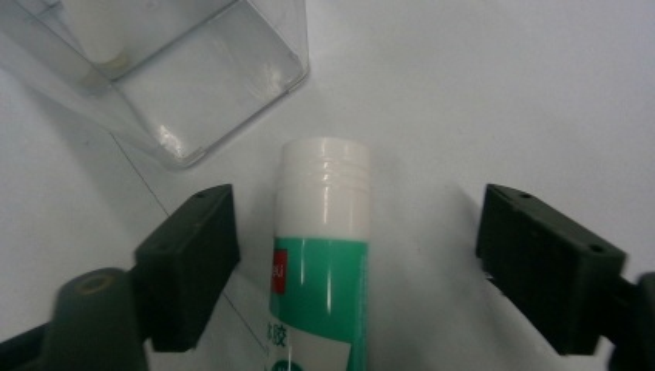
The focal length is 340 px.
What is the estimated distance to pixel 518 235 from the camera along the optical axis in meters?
0.07

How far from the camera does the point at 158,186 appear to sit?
0.11 m

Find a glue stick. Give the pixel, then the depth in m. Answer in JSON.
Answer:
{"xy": [320, 255], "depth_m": 0.078}

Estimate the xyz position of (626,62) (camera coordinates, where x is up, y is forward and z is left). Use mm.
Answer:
(43, 117, -105)

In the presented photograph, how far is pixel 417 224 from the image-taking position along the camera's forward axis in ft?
0.34

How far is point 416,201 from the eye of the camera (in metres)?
0.11

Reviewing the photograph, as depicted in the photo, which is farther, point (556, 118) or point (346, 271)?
point (556, 118)

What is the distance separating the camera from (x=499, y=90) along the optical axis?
0.12m

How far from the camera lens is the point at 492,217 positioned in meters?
0.08

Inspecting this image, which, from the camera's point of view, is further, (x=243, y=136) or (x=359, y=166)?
(x=243, y=136)

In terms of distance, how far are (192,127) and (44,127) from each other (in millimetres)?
52

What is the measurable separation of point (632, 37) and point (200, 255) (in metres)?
0.16

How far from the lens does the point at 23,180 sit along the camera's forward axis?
110 mm

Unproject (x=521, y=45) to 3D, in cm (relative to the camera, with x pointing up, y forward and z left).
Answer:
(5.0, 11.9, -6.9)

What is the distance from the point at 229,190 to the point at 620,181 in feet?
0.40

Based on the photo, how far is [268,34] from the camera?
0.12 metres

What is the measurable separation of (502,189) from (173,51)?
0.12 metres

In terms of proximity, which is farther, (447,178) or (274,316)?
(447,178)
